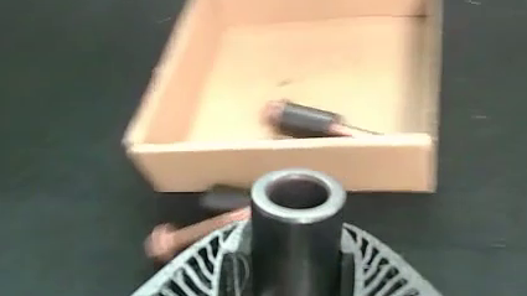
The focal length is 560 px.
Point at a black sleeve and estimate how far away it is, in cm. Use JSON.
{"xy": [296, 264], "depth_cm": 11.5}
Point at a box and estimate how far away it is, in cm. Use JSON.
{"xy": [412, 3], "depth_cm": 37.7}
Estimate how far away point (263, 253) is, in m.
0.117
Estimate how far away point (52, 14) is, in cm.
51.3
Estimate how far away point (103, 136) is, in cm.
39.9
